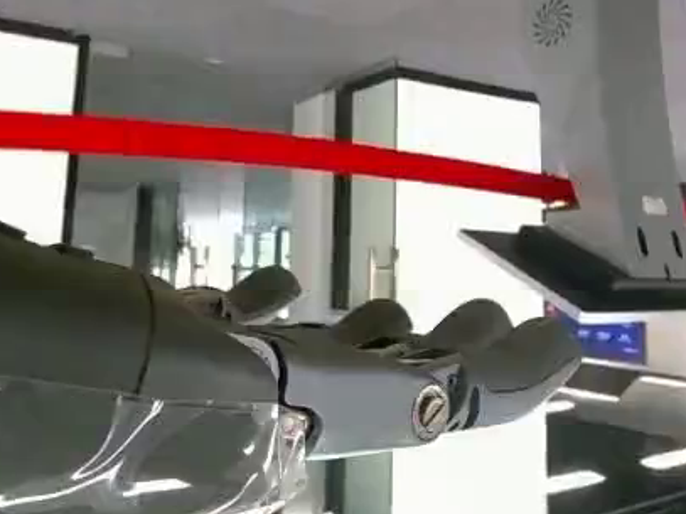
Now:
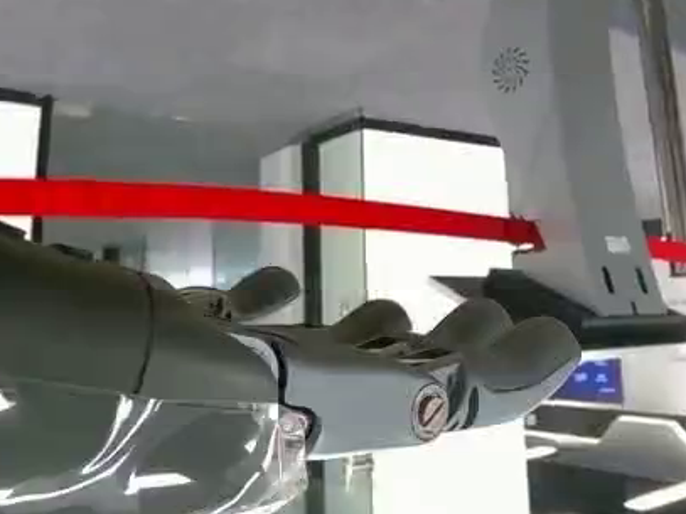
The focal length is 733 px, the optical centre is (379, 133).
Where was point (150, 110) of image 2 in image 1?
[186, 52]
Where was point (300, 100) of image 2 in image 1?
[336, 47]
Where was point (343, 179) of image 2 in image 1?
[375, 128]
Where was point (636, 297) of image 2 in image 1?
[670, 261]
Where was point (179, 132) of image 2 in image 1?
[214, 75]
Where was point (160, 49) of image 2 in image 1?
out of view
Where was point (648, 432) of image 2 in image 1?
[668, 393]
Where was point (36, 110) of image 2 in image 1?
[73, 48]
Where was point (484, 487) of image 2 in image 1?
[503, 438]
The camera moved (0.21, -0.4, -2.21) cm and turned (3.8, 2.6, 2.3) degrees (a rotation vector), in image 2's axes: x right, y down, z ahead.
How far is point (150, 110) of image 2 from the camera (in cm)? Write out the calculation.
In image 1: (186, 52)
Lens distortion: small
Without the rotation = (186, 52) rotated by (-3.8, -2.6, -2.3) degrees = (149, 109)
Disparity in x = 149 − 150 = -1 px, too small to triangulate
Depth ≈ 325.6 cm
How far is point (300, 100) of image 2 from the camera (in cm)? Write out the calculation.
In image 1: (336, 47)
Lens distortion: small
Without the rotation = (336, 47) rotated by (-3.8, -2.6, -2.3) degrees = (300, 98)
Disparity in y = 98 − 100 = -2 px, too small to triangulate
Depth ≈ 320.3 cm
